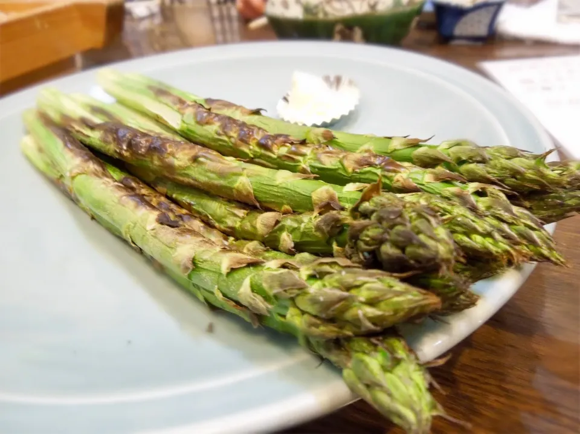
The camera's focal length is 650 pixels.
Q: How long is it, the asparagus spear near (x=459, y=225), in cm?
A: 16.9cm
